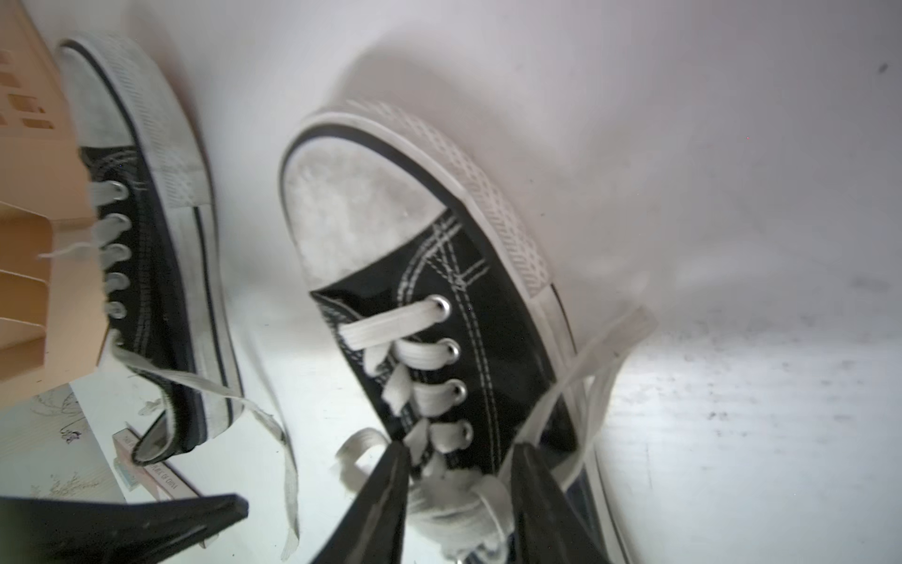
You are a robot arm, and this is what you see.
Q1. How much do the fingers need to go left or right to get in line with the sneaker at (427,275)?
A1. left: 0.9cm

Q2. In this image, is the shoe at (155,228) less than 10cm from the tips of the fingers?
A2. no

Q3. How far must you still advance to be level with the sneaker at (427,275)?
A3. 2.9cm

